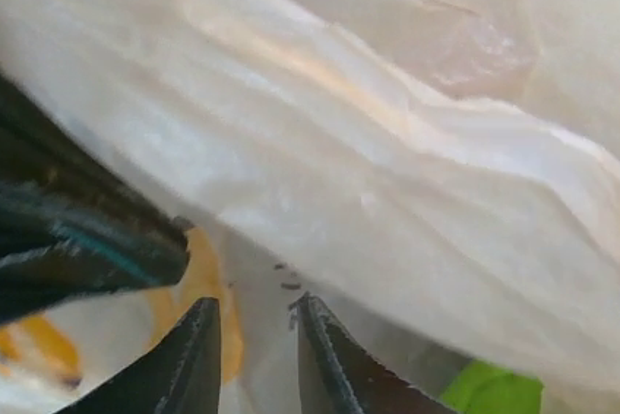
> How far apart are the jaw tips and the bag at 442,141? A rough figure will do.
I estimate 0.07 meters.
